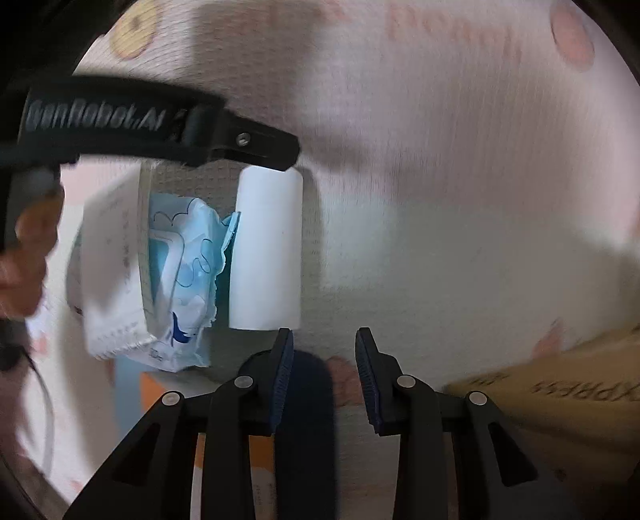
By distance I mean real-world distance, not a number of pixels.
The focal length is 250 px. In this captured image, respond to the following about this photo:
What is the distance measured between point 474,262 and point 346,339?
0.119 metres

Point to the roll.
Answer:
(266, 248)

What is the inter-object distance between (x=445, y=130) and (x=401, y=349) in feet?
0.609

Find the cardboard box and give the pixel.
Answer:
[560, 396]

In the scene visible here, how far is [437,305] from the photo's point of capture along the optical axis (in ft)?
0.555

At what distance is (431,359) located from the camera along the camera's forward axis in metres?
0.165

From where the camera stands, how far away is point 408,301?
0.171 meters

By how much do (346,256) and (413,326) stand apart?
0.072m

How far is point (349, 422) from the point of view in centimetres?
16.1

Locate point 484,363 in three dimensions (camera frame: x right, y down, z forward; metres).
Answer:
(0.138, 0.074, 0.163)

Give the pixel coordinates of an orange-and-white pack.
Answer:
[168, 384]

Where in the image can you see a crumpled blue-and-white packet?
(186, 276)

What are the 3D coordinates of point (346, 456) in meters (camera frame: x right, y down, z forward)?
(0.020, 0.145, 0.156)

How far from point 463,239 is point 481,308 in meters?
0.058

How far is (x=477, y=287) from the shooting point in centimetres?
16.8

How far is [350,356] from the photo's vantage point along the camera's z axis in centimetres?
16.9

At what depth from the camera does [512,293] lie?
166mm

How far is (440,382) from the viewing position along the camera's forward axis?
0.162m
